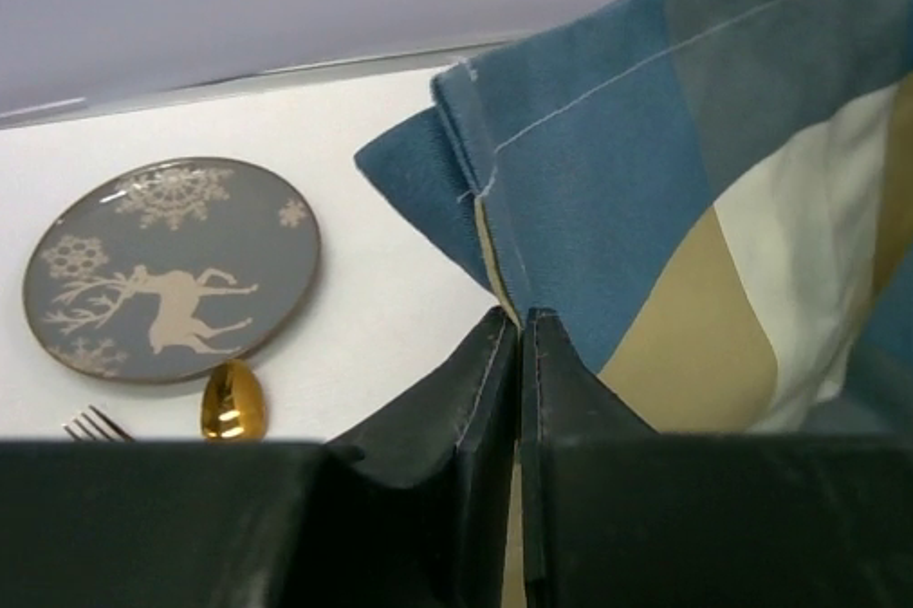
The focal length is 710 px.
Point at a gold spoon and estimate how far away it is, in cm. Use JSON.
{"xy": [235, 399], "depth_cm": 47.6}
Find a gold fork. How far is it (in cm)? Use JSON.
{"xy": [94, 423], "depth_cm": 47.4}
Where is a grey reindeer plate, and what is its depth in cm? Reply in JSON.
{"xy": [179, 266], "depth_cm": 55.5}
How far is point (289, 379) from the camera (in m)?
0.51
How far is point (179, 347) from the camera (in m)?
0.51
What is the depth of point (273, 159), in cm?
64.1
